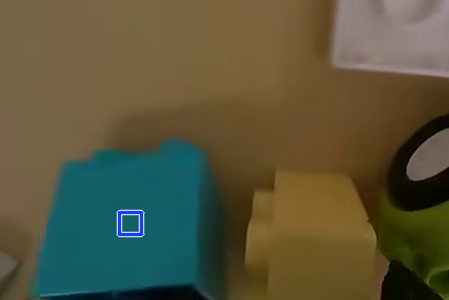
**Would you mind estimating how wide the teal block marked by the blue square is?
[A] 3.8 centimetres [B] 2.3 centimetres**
[A]

